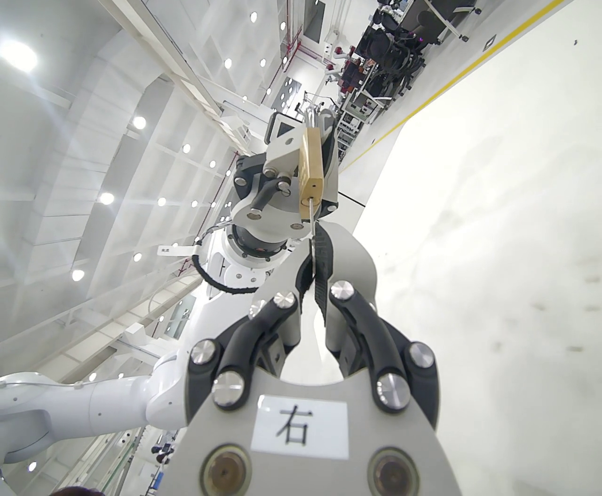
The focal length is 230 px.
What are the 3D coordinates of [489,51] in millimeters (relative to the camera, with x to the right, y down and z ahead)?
(1478, -1382, 1561)

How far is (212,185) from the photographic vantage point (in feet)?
19.99

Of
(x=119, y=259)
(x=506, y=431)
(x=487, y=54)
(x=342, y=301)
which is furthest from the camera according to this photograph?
(x=119, y=259)

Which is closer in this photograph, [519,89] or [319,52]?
[519,89]

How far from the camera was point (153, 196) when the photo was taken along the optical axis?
4.23m

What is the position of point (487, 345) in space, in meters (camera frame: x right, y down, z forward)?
(0.147, 0.088, 0.161)

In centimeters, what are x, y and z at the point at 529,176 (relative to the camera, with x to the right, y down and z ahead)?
(20.8, -5.0, 18.6)

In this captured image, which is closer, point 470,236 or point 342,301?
point 342,301

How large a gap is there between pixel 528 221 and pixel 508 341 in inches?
3.85

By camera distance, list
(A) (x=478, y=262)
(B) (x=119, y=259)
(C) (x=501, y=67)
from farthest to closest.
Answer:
(B) (x=119, y=259) > (C) (x=501, y=67) > (A) (x=478, y=262)

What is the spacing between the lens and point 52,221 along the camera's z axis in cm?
268.6

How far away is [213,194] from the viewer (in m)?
6.18

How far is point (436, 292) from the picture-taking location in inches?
9.37

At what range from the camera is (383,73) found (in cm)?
344.6

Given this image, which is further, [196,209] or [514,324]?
[196,209]

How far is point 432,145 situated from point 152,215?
5.08 m

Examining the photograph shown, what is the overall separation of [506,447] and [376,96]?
4762mm

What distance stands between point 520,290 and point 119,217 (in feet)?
15.50

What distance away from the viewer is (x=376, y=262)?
0.41m

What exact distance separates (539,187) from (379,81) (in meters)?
4.41

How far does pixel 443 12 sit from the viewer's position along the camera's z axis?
2.04m

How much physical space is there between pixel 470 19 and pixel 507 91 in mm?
3172

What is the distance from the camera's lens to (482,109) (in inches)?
11.32
